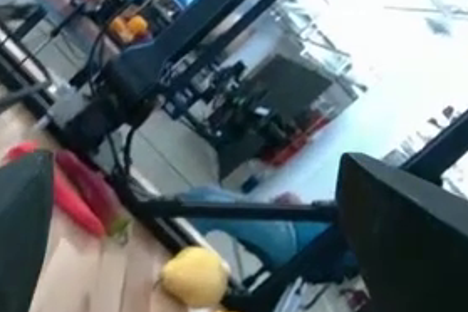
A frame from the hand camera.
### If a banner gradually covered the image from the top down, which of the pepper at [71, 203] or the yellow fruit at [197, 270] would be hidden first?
the pepper

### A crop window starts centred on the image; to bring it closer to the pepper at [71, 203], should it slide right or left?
left

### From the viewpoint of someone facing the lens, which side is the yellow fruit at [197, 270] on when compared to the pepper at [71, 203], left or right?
left

